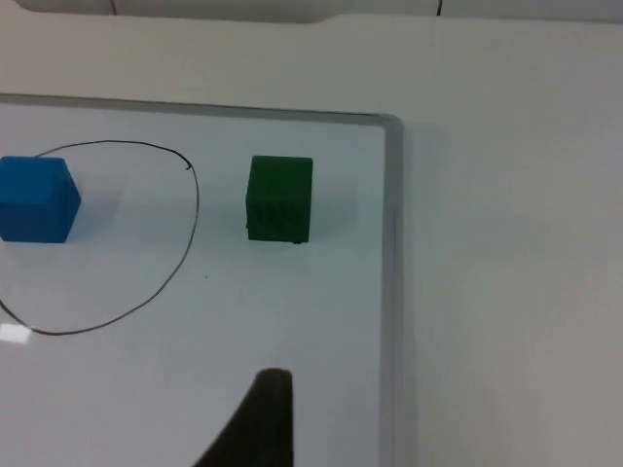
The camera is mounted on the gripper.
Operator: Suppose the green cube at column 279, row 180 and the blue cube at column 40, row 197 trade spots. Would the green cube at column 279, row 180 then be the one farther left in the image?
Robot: yes
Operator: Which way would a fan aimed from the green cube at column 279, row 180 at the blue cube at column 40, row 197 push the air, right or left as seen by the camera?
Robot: left
